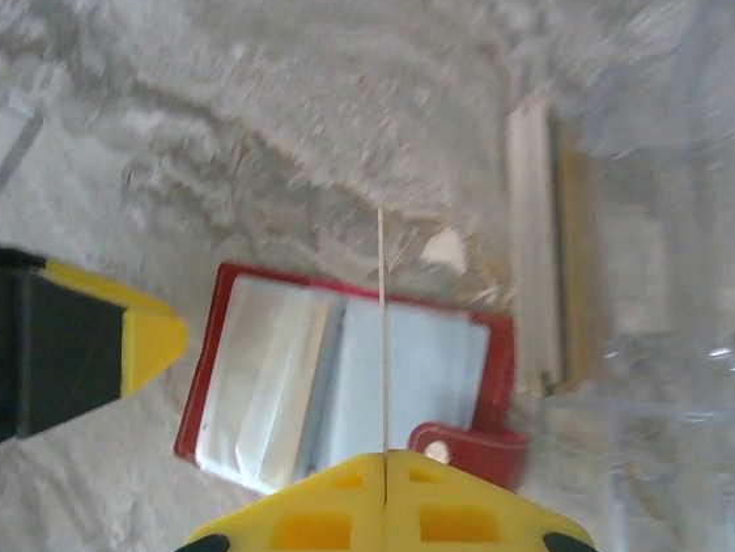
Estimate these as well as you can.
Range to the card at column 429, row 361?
about 20.7cm
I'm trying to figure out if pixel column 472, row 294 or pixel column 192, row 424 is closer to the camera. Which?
pixel column 472, row 294
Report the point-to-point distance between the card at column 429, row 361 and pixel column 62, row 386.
about 14.0cm
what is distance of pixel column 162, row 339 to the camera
about 21.8cm
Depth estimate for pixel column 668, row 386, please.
about 17.3cm
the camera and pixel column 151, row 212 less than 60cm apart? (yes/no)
yes
